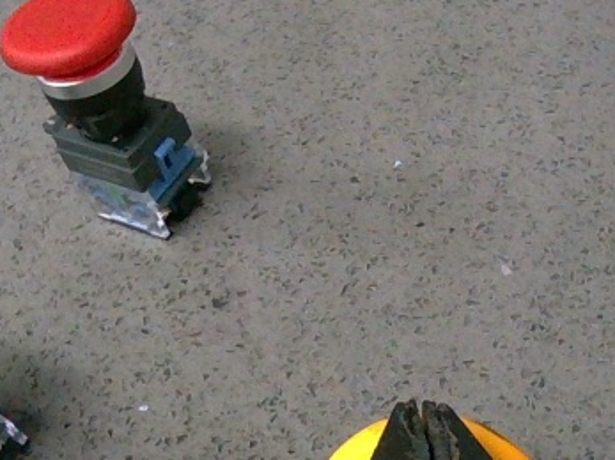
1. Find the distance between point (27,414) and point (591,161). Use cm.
20.3 cm
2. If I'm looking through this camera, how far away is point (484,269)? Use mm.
222 mm
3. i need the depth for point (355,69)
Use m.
0.296 m
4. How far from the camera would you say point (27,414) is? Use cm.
21.4 cm
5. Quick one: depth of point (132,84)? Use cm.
21.4 cm
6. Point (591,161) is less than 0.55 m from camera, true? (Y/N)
Y
